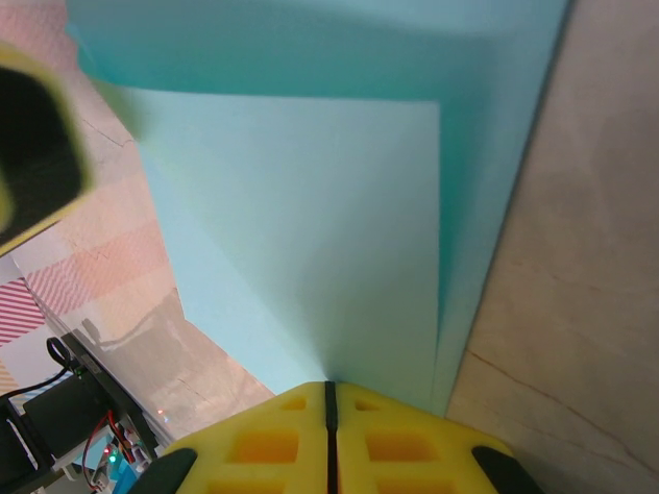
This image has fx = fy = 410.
1. Distance of the spot at pixel (252, 157) from the lens? Roughly is fine.
Depth: 8 cm.
2. does the spot at pixel (173, 151) sit closer to the lens than the spot at pixel (566, 451) does
No.
3. Could you estimate how far the spot at pixel (128, 22) is from the camera? Roughly is fine.
Somewhere near 8 cm.
4. Q: distance between the spot at pixel (190, 171) and the spot at pixel (128, 22)? Roughly is fine.
I'd say 3 cm.
5. depth of the spot at pixel (181, 118)
Roughly is fine.
Estimated at 9 cm.
6. Please estimate how far the spot at pixel (566, 451) lies from the spot at pixel (181, 118). Roughly is fine.
The distance is about 9 cm.
